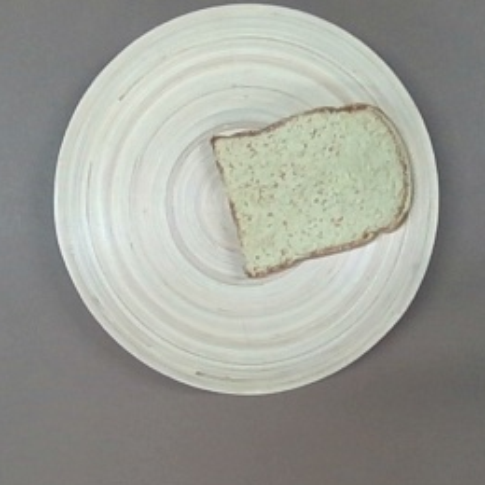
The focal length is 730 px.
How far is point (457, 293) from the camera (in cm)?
61.5
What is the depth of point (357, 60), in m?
0.551
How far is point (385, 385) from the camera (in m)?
0.629
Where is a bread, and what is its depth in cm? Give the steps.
Position in the image: (318, 183)
Opposite edges: (231, 208), (407, 159)
Span in the image = sqrt((407 - 231)^2 + (208 - 159)^2) = 183 px
Actual span ≈ 14.1 cm
Distance from the camera = focal length * actual span / span in the image = 730 * 14.1 / 183 = 56.2 cm
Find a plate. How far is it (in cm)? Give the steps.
Position in the image: (144, 222)
Opposite edges: (246, 4), (246, 392)
Span in the image = 392 - 4 = 388 px
Actual span ≈ 30.3 cm
Distance from the camera = focal length * actual span / span in the image = 730 * 30.3 / 388 = 57.0 cm
